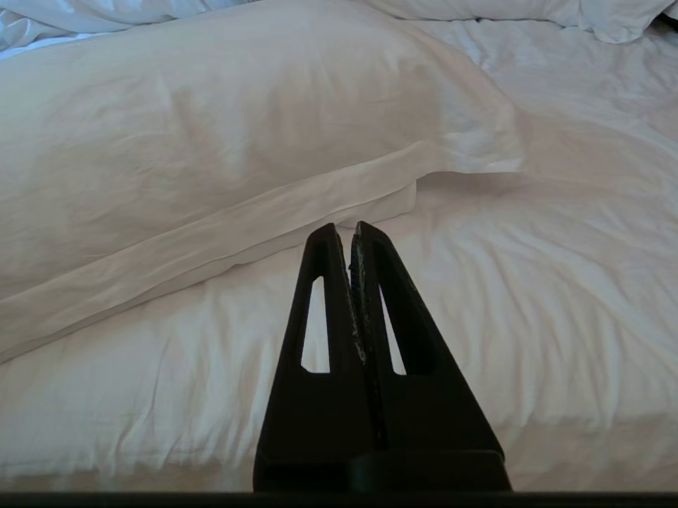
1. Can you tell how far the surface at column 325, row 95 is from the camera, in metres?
0.45 metres
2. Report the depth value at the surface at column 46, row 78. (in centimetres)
41 centimetres
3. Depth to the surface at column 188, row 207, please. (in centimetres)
42 centimetres
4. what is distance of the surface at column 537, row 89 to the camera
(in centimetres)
84 centimetres
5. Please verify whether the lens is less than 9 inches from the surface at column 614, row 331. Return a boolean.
false
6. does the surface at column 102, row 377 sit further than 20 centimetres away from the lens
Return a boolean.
true
